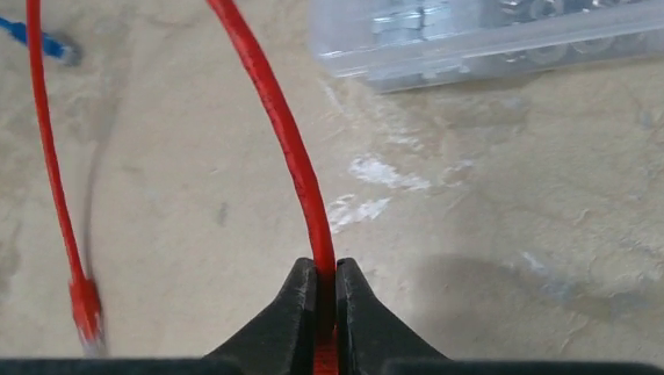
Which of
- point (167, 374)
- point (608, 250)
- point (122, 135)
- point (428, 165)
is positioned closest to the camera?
point (167, 374)

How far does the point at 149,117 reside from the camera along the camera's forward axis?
0.883 feet

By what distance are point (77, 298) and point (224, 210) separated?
0.361 feet

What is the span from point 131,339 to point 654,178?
0.784ft

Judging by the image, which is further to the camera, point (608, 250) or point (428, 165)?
point (428, 165)

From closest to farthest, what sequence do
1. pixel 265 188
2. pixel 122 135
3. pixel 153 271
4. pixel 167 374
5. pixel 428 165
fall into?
pixel 167 374, pixel 428 165, pixel 265 188, pixel 153 271, pixel 122 135

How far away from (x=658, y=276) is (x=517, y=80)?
0.077 m

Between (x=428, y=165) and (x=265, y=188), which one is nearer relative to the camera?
(x=428, y=165)

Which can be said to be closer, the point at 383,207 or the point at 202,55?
the point at 383,207

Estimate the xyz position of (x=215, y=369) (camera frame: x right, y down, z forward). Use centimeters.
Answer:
(-0.8, 1.3, 3.4)

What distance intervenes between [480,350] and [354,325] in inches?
3.45

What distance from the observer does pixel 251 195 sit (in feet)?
0.746

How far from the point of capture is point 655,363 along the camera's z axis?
0.471ft

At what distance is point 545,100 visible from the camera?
17.0 cm

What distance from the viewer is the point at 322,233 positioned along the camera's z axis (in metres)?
0.127

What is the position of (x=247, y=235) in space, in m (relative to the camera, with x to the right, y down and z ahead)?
(-0.038, 0.021, 0.225)

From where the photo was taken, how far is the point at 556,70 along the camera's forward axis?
17.0cm

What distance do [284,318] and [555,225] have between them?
0.342ft

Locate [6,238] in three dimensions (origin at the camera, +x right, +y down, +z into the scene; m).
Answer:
(-0.212, 0.033, 0.324)

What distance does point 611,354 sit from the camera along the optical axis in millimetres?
149

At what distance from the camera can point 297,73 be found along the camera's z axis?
8.82 inches

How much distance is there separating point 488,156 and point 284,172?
8.7cm

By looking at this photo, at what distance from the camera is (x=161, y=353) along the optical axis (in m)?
0.242
